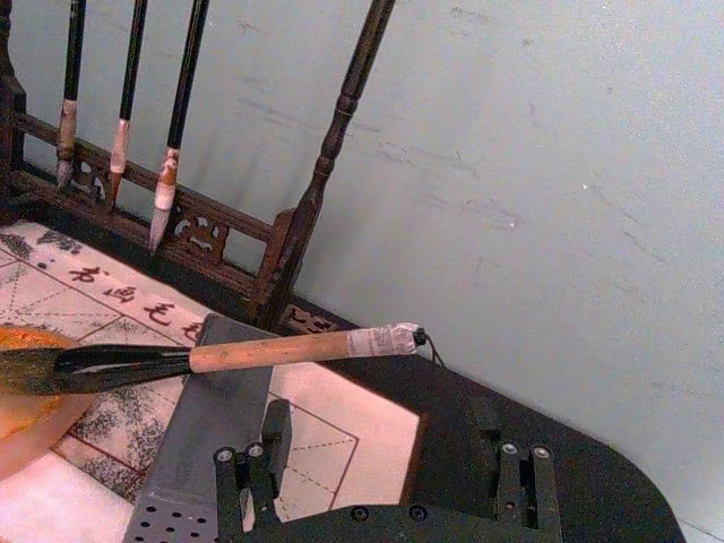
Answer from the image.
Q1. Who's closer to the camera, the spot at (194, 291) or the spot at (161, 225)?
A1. spot at (161, 225)

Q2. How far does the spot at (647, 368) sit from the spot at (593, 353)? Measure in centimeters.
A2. 4.7

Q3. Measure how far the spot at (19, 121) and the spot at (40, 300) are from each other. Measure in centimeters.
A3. 13.5

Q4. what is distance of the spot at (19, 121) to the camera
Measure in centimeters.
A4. 33.0

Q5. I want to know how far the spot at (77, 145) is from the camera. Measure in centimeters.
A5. 32.0

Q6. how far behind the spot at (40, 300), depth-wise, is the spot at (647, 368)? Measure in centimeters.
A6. 6.9

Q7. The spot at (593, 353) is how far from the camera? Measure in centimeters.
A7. 40.3

